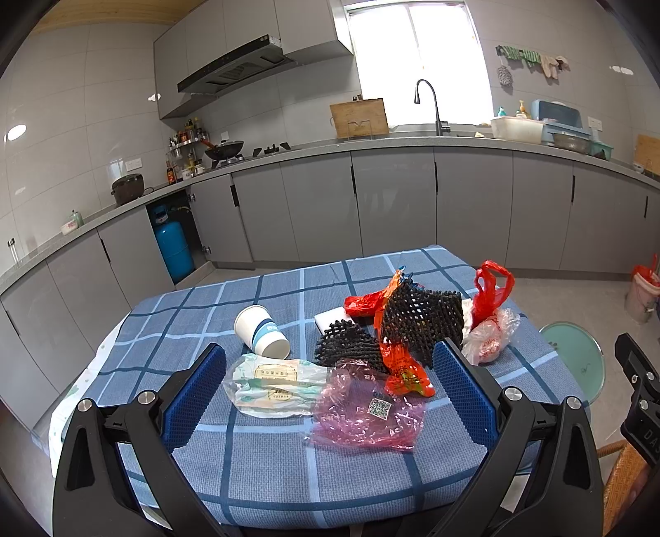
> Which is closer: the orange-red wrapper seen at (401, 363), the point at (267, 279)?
orange-red wrapper seen at (401, 363)
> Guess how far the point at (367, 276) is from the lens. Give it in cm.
56.1
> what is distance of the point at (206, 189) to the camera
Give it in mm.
1636
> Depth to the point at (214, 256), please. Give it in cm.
194.1
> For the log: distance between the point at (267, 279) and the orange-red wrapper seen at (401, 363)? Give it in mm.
412
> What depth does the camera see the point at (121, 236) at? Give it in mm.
1191
